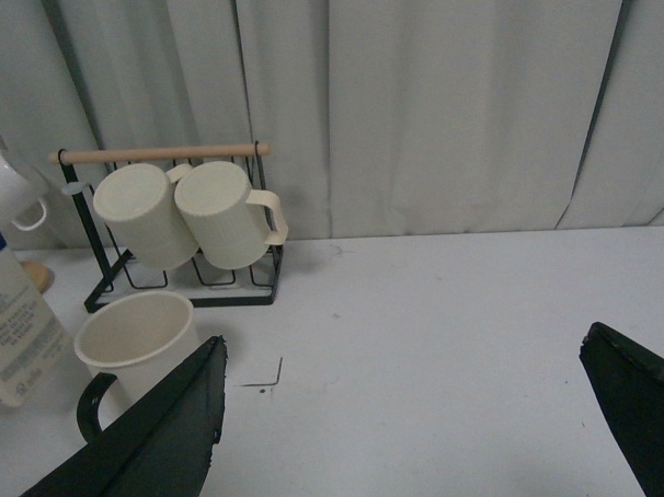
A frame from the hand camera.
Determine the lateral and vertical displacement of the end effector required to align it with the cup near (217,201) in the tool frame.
left 14.0 centimeters, down 11.1 centimeters
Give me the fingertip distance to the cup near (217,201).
35.9 centimeters
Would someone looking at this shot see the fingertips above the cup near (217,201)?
no
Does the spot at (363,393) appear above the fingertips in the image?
no
